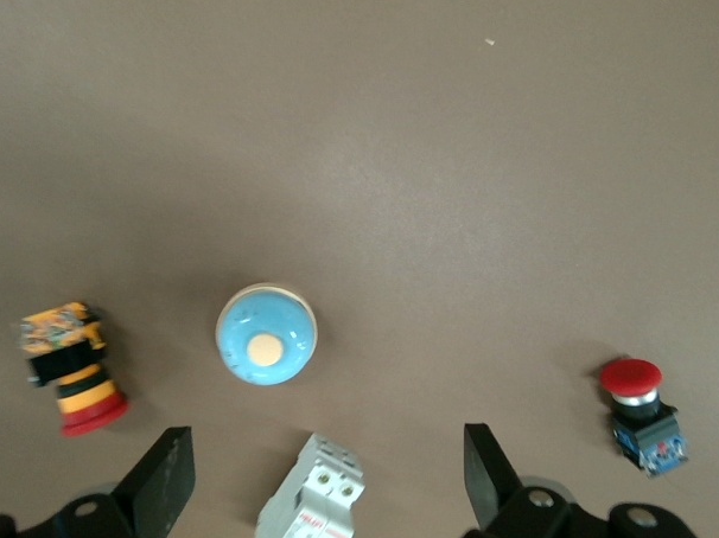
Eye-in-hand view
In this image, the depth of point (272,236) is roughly 30.0 cm.
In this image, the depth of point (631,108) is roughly 31.4 cm.
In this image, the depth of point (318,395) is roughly 31.9 cm.
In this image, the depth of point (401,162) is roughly 30.2 cm.
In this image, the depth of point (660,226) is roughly 32.9 cm.
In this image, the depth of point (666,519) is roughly 9.4 cm.
